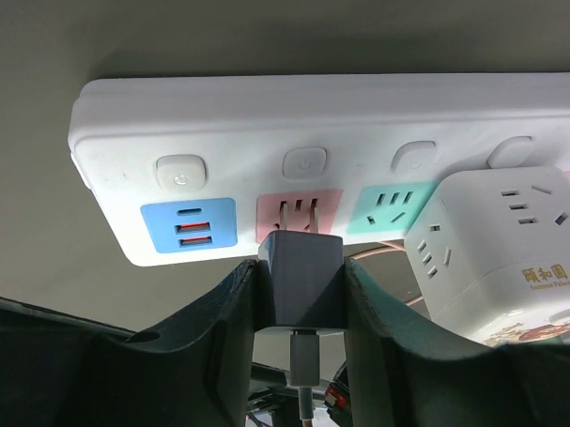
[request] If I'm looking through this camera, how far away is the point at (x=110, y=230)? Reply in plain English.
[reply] The distance from the camera to the point at (x=110, y=230) is 18.8 cm.
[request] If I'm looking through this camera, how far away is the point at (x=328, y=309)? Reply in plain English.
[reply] The distance from the camera to the point at (x=328, y=309) is 12.4 cm.
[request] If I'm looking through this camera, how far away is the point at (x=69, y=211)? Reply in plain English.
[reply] The distance from the camera to the point at (x=69, y=211) is 17.3 cm.
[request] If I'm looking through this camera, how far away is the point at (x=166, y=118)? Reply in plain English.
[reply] The distance from the camera to the point at (x=166, y=118) is 11.1 cm.
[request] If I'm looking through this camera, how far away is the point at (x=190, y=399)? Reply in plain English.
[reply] The distance from the camera to the point at (x=190, y=399) is 6.1 cm.
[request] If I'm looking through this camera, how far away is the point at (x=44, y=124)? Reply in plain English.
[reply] The distance from the camera to the point at (x=44, y=124) is 13.4 cm.
